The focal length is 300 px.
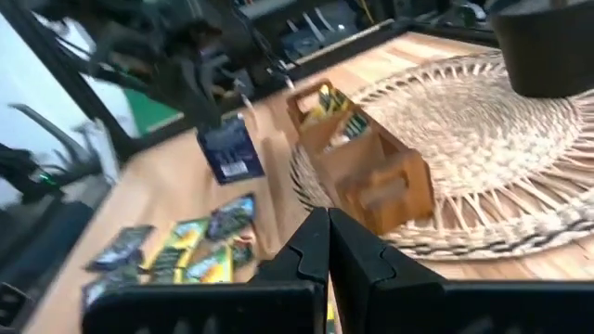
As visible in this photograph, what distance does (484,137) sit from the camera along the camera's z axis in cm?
30.8

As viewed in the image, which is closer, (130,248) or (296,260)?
(296,260)

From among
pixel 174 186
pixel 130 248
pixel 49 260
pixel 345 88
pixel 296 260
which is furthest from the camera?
pixel 49 260

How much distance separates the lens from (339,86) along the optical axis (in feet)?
1.911

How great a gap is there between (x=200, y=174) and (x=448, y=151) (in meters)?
0.370

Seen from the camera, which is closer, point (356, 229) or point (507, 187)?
point (356, 229)

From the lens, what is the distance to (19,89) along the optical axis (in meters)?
2.180

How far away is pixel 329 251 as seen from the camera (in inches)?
2.93

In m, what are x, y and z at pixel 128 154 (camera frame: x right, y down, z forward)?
(-0.419, -0.033, 0.715)

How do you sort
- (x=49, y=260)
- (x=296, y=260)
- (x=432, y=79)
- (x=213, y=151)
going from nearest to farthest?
1. (x=296, y=260)
2. (x=213, y=151)
3. (x=432, y=79)
4. (x=49, y=260)

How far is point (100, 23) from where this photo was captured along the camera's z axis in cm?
31.6

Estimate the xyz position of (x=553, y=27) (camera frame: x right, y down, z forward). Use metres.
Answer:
(0.226, -0.128, 0.270)

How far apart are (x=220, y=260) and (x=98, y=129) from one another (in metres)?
0.532

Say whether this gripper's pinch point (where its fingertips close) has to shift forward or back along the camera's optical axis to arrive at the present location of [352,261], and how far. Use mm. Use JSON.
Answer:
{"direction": "back", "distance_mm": 37}

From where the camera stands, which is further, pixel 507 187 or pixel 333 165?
pixel 333 165

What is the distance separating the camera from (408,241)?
0.243m

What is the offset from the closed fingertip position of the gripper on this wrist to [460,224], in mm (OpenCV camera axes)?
(115, 27, 130)

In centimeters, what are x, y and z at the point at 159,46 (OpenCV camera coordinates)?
(-14.5, -12.2, 30.0)

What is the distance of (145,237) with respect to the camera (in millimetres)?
399

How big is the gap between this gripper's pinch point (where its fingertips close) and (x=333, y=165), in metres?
0.198

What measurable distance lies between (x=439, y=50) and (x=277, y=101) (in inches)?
12.90

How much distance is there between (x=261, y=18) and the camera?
3.096 feet

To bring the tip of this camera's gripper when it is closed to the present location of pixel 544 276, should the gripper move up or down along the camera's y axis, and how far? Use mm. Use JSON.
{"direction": "down", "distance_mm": 51}

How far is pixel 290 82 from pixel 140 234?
0.449 metres

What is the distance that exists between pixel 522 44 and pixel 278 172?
1.002ft

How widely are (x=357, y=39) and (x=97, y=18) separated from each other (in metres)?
0.580

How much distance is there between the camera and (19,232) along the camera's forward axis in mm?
1279
